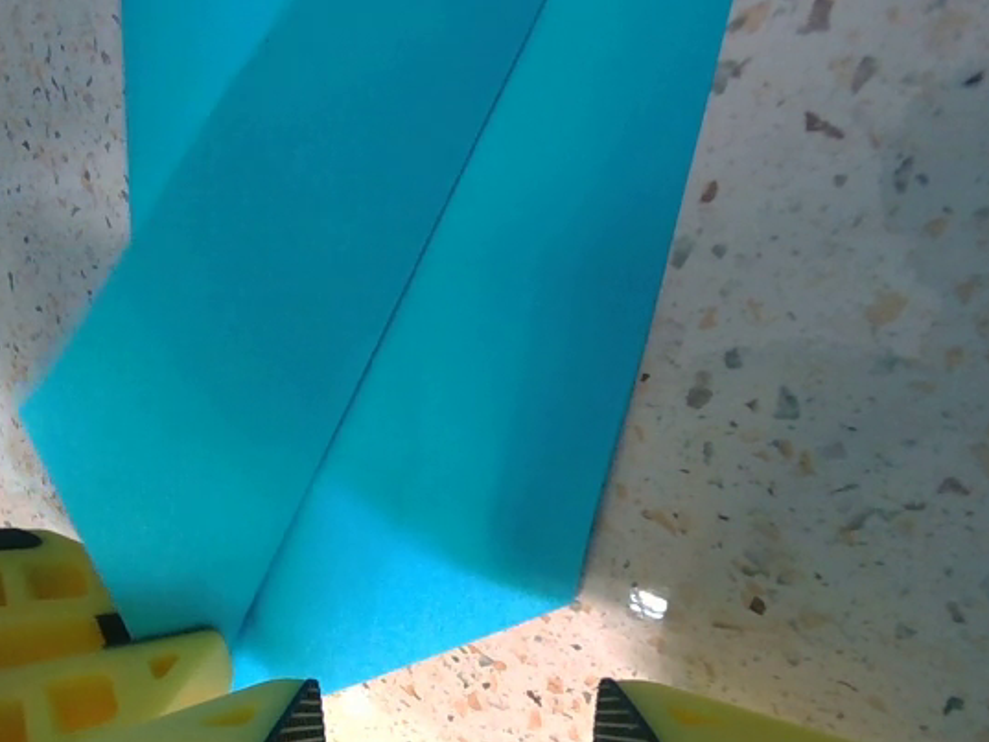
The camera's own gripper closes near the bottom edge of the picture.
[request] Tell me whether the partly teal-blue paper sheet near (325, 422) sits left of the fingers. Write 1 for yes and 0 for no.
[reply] 1
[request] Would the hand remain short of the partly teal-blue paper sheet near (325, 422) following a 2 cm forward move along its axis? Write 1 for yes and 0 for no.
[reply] 1
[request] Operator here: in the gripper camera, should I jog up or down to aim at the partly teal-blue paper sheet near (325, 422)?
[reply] Per the wrist feed, pointing the jaws at the partly teal-blue paper sheet near (325, 422) needs a move up.
